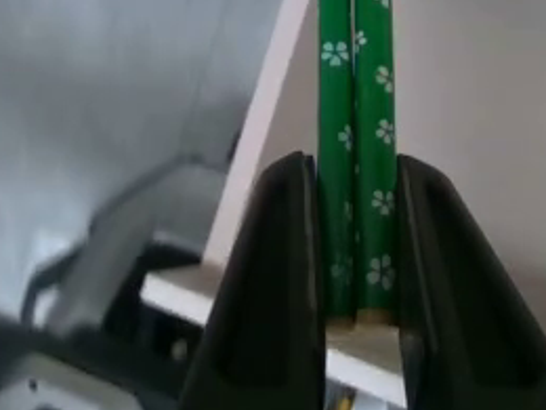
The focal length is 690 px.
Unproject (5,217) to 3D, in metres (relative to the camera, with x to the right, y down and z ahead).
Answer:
(-0.446, 0.021, 1.172)

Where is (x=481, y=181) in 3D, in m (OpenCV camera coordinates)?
(0.174, -0.019, 0.562)

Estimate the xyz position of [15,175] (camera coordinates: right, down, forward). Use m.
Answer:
(-0.422, -0.049, 1.153)

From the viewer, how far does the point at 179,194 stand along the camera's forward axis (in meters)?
0.994

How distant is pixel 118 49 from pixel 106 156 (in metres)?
0.165

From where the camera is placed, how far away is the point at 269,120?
1.500 feet

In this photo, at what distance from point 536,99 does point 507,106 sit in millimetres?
23

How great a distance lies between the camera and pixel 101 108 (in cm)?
107.6

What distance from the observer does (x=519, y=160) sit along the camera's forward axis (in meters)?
0.550

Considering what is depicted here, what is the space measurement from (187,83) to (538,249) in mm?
617

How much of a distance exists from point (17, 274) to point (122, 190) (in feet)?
0.876

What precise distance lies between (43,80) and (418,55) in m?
0.735

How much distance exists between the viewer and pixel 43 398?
493 mm

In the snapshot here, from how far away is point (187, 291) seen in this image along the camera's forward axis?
1.478 feet

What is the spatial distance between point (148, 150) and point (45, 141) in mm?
193

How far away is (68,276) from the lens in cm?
88.4

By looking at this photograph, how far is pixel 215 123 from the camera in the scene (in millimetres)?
1004

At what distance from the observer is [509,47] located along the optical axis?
0.546 meters
